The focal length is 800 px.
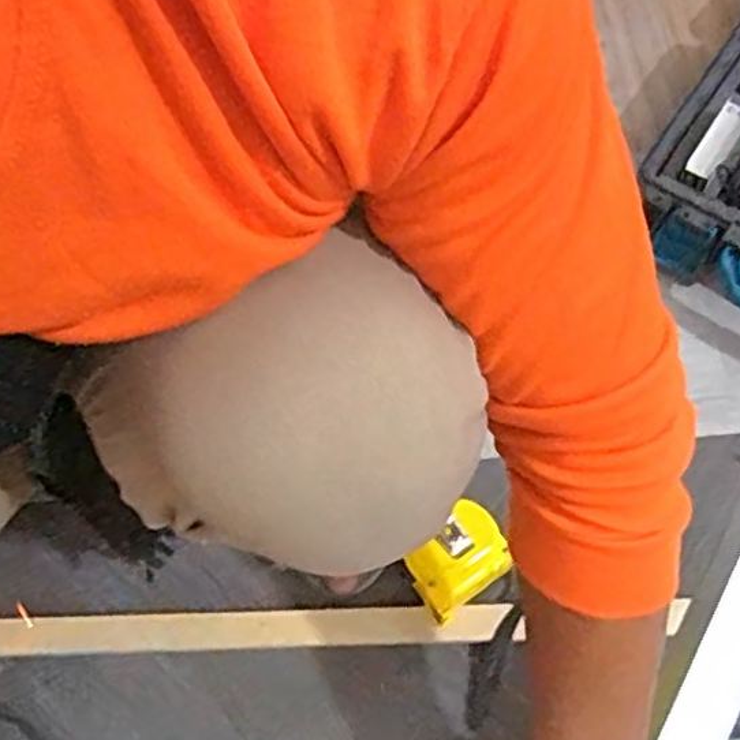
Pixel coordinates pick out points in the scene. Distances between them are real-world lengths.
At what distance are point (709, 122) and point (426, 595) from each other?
0.50 m

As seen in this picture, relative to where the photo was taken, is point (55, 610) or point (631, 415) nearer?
point (631, 415)

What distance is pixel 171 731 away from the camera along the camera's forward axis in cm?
61.8

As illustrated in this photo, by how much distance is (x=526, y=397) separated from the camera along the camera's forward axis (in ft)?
1.12

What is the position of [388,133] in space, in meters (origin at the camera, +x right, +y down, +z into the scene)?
(0.006, -0.071, 0.239)

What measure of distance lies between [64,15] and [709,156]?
2.030ft

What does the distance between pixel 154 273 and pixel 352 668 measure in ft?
1.50

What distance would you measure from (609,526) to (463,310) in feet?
0.41

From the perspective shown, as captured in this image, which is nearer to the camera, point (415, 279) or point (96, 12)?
point (96, 12)

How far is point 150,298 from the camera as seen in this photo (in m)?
0.27

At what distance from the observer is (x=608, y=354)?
12.50 inches

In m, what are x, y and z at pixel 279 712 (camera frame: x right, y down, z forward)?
(-0.068, 0.259, 0.618)

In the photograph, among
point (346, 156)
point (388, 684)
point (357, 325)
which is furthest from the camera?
point (388, 684)

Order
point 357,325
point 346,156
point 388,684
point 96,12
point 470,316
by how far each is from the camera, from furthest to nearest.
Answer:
1. point 388,684
2. point 470,316
3. point 357,325
4. point 346,156
5. point 96,12

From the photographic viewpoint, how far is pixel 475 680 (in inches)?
23.98

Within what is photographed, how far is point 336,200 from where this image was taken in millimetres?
267

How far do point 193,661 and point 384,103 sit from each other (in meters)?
0.52

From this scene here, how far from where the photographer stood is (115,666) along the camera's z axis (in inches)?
24.93

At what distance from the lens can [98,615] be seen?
64.4cm

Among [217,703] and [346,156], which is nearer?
[346,156]

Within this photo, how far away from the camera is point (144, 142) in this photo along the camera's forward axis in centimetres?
22.8

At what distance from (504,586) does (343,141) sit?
466mm

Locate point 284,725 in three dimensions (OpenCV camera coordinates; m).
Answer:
(-0.063, 0.267, 0.614)
